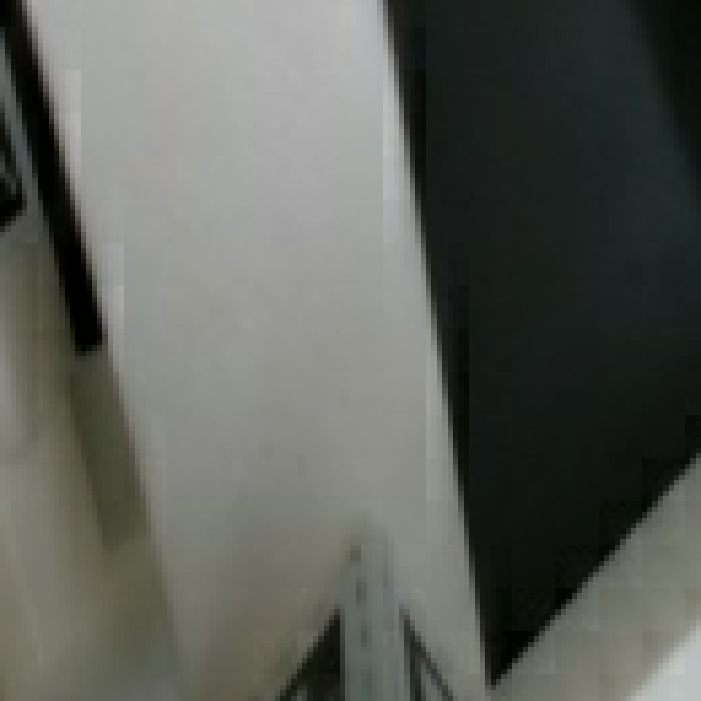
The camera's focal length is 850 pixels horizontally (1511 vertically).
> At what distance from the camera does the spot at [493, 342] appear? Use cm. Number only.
18.6
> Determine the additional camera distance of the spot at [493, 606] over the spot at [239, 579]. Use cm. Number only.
11.3
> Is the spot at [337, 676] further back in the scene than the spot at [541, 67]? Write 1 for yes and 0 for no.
0
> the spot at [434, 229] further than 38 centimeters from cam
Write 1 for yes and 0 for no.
0
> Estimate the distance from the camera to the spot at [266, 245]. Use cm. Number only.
7.9
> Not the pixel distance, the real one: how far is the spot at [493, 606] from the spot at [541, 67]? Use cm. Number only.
6.9
